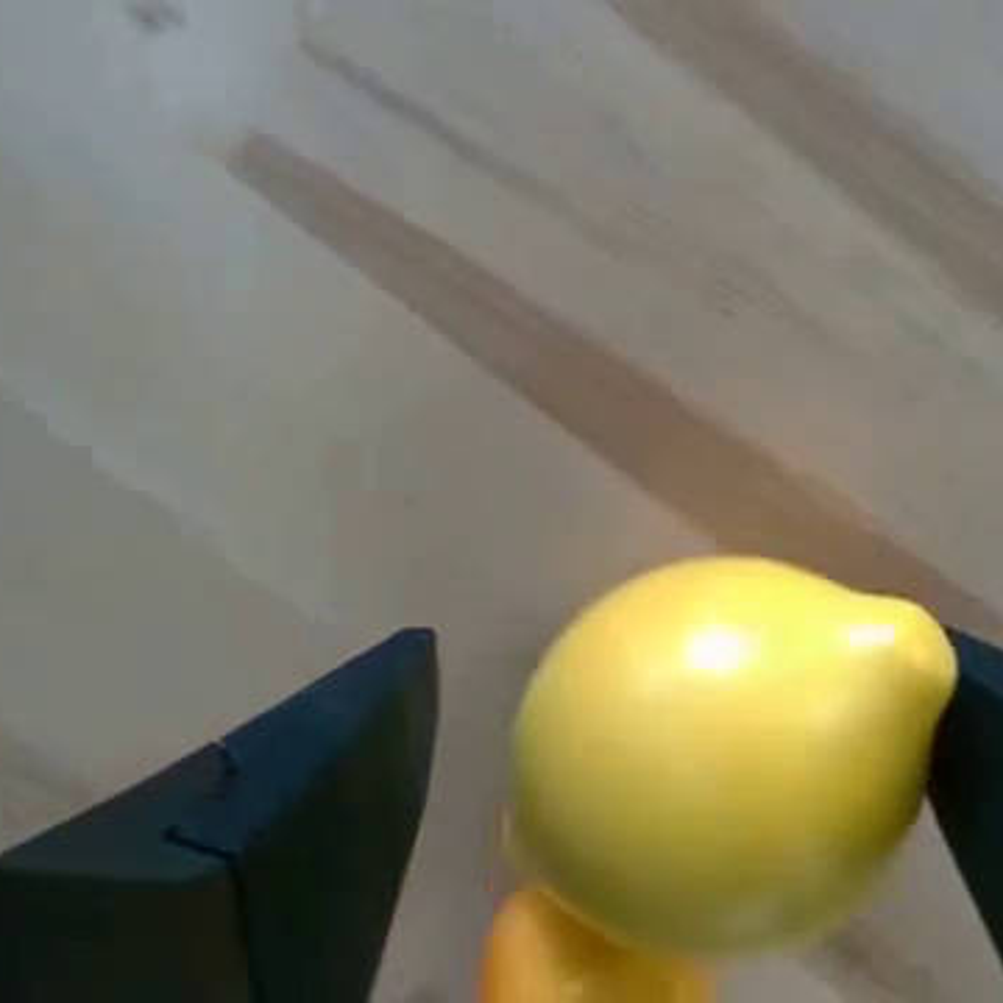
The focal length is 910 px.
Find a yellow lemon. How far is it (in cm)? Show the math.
Position in the image: (739, 692)
Endpoints: (524, 700), (914, 816)
Size in the image = sqrt((914 - 524)^2 + (816 - 700)^2) = 407 px
Physical size ≈ 4.3 cm
Distance = focal length * physical size / size in the image = 910 * 4.3 / 407 = 9.6 cm
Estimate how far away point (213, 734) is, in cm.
13.4
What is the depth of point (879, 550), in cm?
12.0
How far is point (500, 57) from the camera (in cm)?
10.9
